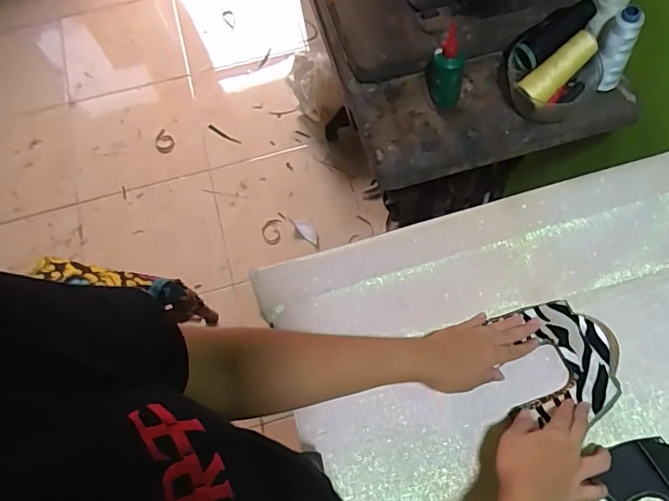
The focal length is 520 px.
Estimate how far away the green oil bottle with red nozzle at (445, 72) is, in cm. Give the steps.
Endpoints: (452, 22), (445, 111)
True size ~ 12.2 cm
Size in the image = sqrt((452 - 445)**2 + (111 - 22)**2) = 89 px
Distance = focal length * true size / size in the image = 520 * 12.2 / 89 = 71.3 cm
